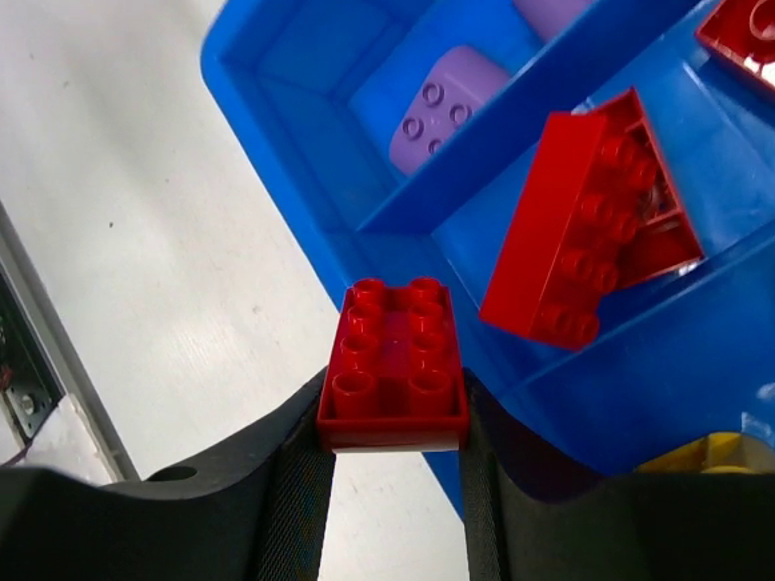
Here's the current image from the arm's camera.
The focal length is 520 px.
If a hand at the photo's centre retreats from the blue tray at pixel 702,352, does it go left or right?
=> left
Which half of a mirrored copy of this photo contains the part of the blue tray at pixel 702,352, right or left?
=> left
